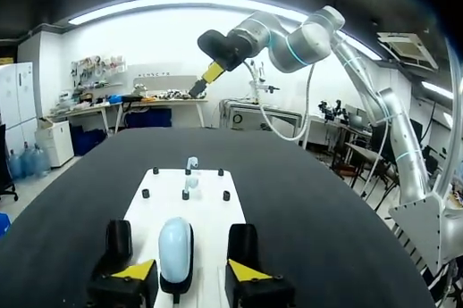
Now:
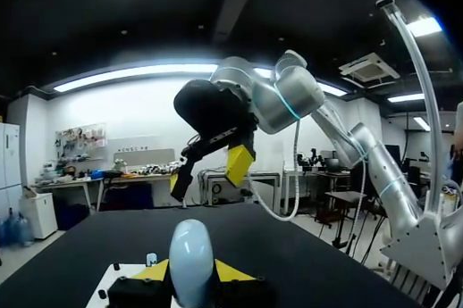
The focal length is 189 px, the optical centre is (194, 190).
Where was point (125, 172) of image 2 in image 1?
[145, 96]
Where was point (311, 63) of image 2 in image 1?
[348, 21]
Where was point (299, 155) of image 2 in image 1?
[324, 103]
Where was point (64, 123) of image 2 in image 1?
[81, 53]
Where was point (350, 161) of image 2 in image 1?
[375, 118]
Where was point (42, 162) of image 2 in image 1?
[58, 93]
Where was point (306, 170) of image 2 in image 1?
[328, 119]
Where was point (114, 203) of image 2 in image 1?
[133, 126]
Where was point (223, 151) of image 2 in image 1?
[249, 83]
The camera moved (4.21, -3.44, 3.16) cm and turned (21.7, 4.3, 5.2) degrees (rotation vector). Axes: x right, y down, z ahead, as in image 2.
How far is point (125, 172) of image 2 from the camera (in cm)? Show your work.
Same point in image 1: (145, 96)
Lens distortion: too large to triangulate
Depth ~ 271.1 cm
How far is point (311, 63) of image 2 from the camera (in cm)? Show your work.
Same point in image 1: (348, 21)
Lens distortion: too large to triangulate
Depth ~ 244.9 cm
